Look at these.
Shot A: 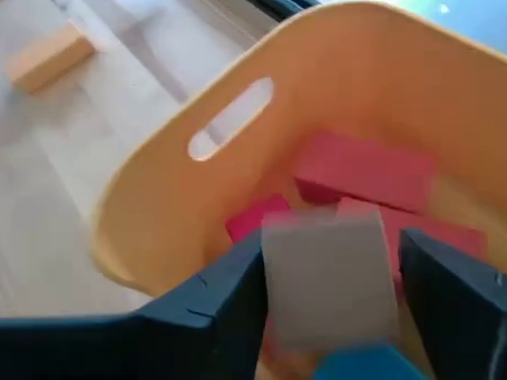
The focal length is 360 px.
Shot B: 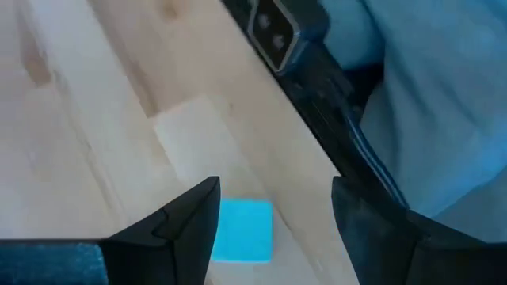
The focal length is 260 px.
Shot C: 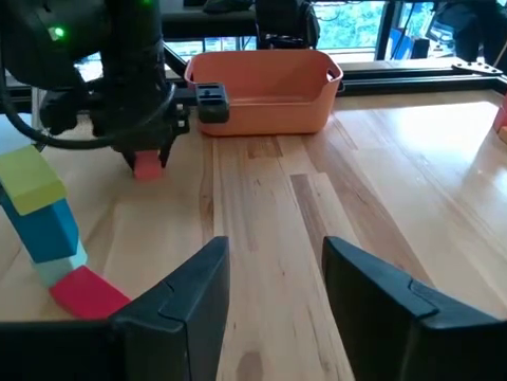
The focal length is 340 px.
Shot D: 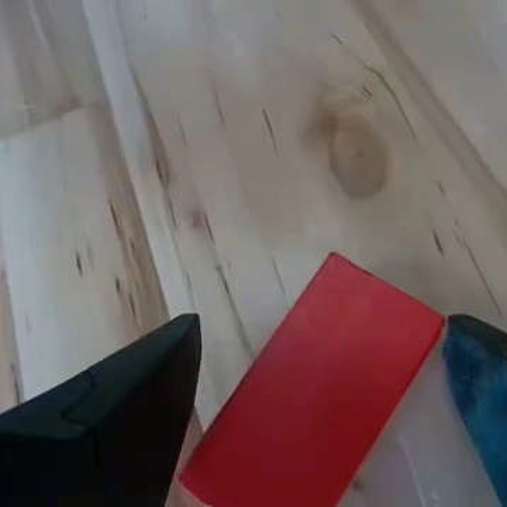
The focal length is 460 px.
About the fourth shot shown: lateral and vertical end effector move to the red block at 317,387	0.3 cm to the left; 0.4 cm down
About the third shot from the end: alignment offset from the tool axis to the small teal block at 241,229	1.7 cm to the left; 2.8 cm down
